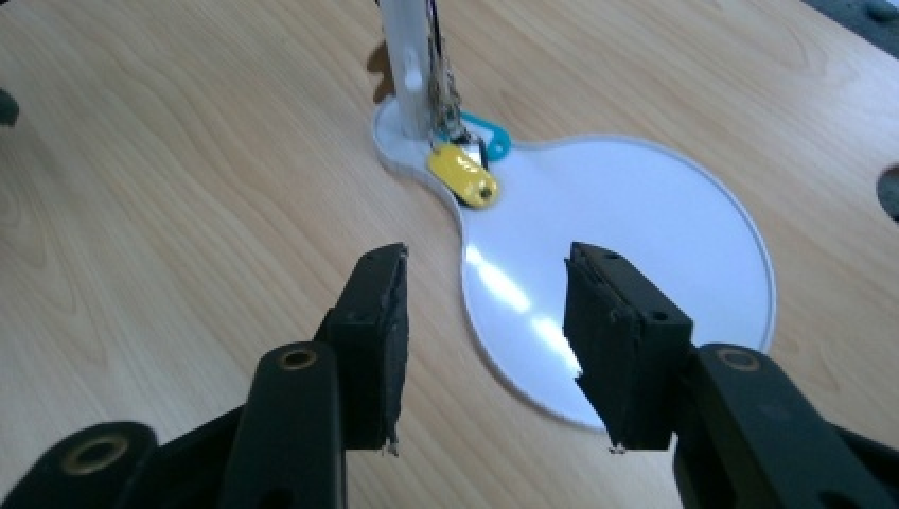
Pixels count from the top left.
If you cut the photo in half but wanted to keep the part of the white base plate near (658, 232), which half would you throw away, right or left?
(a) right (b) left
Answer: b
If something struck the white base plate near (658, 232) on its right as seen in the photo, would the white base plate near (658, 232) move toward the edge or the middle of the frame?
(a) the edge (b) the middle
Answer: b
